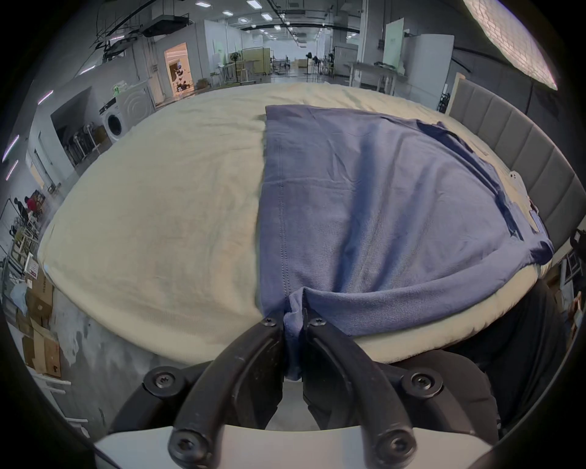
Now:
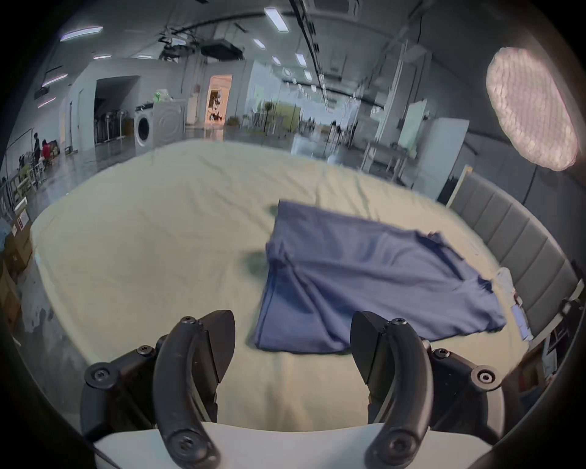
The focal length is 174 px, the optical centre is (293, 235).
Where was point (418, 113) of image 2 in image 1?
[398, 31]
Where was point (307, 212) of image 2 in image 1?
[297, 109]
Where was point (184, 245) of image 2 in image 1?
[177, 166]
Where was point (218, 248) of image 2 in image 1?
[212, 154]
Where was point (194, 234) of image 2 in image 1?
[185, 155]
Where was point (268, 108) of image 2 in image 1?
[234, 58]
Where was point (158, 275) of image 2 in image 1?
[154, 198]
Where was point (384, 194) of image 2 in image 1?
[377, 99]
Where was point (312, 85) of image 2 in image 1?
[275, 25]
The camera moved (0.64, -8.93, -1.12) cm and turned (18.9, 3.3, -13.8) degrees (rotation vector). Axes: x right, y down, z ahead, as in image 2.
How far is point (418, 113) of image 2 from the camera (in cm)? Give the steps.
Same point in image 1: (398, 31)
Lens distortion: too large to triangulate
Depth ~ 254.2 cm
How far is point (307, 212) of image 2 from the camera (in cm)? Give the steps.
Same point in image 1: (297, 109)
Lens distortion: too large to triangulate
Depth ~ 37.6 cm
